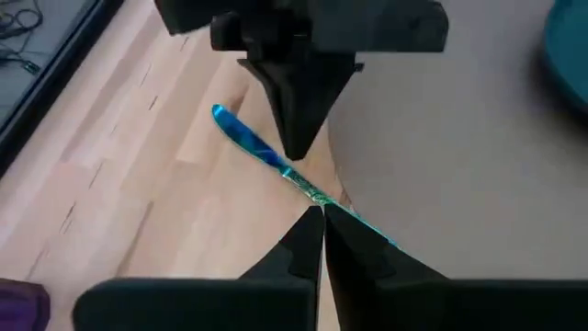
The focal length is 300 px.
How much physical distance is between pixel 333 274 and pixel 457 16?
33.7 centimetres

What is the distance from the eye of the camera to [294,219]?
10.00 inches

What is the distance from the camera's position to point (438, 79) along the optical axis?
0.29 meters

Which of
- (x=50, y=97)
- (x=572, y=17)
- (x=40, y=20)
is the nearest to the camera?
(x=572, y=17)

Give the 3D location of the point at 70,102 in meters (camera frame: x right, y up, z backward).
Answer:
(-0.264, 0.077, -0.344)

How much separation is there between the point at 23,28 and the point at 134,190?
7.236 feet

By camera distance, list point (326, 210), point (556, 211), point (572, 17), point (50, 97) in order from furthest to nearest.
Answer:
1. point (50, 97)
2. point (572, 17)
3. point (556, 211)
4. point (326, 210)

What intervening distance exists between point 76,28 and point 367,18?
41.3 centimetres

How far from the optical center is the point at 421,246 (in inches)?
9.07

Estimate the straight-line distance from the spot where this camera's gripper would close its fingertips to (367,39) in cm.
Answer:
7.1

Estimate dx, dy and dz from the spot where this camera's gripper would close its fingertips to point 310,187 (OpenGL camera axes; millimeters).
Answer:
(3, 3, -152)

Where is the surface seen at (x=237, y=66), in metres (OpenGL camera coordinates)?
(-0.065, 0.113, -0.329)

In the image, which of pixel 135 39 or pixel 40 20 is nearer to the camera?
pixel 135 39

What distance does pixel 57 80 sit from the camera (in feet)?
1.14

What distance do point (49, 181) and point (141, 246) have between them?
0.451ft

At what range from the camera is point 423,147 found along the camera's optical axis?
261 millimetres

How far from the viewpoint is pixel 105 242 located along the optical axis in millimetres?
270

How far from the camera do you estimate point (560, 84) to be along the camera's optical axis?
0.841ft

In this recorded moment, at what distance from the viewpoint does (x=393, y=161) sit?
0.26 meters

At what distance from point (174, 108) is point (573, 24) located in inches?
15.62

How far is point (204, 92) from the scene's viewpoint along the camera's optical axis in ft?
1.06

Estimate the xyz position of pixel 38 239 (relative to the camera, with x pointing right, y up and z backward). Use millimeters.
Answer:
(-246, -68, -280)

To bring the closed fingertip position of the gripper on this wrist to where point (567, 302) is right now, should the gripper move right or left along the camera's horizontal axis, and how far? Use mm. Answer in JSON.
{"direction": "right", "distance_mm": 22}

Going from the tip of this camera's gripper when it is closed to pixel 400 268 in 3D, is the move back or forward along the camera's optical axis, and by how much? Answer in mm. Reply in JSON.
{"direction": "back", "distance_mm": 48}

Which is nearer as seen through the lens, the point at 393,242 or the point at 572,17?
the point at 393,242

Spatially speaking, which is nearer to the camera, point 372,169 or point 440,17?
point 440,17

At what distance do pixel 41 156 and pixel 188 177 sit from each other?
0.18 metres
